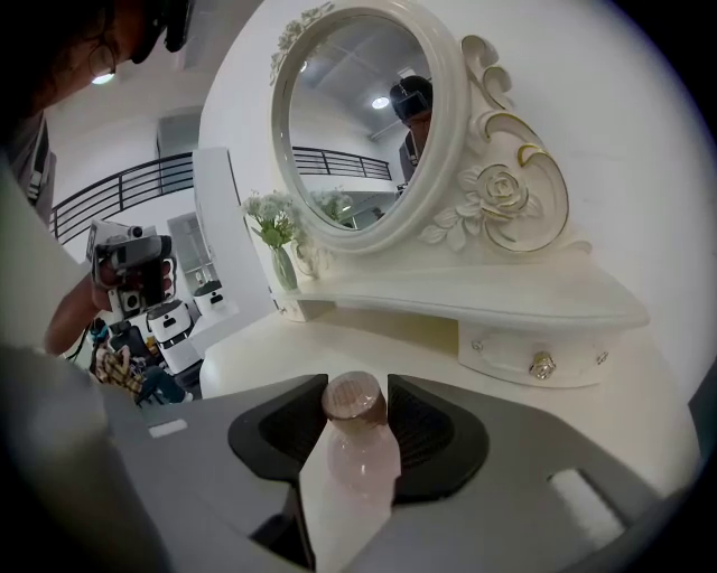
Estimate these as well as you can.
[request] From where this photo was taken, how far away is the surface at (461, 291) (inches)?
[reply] approx. 7.0 inches
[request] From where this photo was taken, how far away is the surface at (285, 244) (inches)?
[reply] approx. 19.9 inches
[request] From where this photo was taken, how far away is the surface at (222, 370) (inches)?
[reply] approx. 12.9 inches
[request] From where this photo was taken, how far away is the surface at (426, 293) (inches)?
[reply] approx. 7.9 inches
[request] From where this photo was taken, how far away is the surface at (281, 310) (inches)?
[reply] approx. 20.6 inches
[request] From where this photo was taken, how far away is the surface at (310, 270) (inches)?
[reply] approx. 21.3 inches
